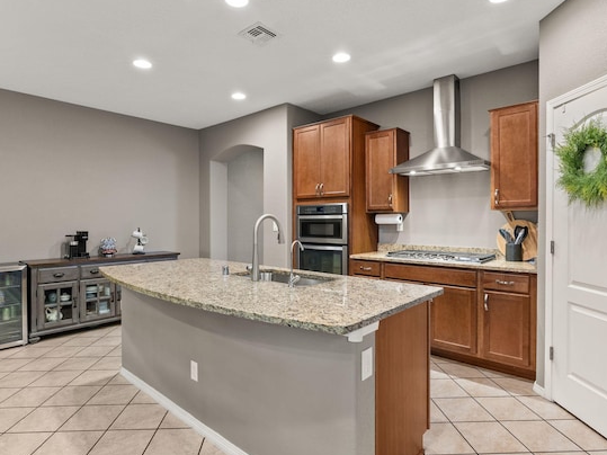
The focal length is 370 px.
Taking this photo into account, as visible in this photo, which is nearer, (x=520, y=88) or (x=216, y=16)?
(x=216, y=16)

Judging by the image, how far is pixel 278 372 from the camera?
5.68ft

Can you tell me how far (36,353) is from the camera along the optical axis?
11.9 feet

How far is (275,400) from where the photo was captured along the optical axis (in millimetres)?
1758

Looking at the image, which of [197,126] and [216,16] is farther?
[197,126]

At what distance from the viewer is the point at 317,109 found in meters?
4.88

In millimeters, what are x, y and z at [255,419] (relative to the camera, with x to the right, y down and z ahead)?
(-247, 976, 1862)

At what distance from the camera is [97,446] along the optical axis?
209 centimetres

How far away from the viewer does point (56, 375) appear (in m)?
3.08

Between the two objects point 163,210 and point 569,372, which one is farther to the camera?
point 163,210

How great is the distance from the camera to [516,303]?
2.97 m

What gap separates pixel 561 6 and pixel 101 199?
516 cm

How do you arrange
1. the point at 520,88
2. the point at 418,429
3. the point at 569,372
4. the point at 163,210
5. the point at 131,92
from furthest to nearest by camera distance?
1. the point at 163,210
2. the point at 131,92
3. the point at 520,88
4. the point at 569,372
5. the point at 418,429

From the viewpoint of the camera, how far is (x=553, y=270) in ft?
8.57

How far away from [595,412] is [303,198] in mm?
3269

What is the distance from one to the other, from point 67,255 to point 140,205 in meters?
1.16

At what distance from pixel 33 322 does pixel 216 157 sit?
3.19 meters

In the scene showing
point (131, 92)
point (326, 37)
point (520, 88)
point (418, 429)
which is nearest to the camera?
point (418, 429)

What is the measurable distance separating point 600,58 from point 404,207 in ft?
7.32

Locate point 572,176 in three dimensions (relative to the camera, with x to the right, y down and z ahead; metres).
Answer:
(1.70, -0.32, 2.34)

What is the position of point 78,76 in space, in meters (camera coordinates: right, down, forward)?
(-2.29, -1.54, 3.67)

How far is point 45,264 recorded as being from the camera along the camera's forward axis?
394 cm

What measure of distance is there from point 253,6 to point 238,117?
2797 mm
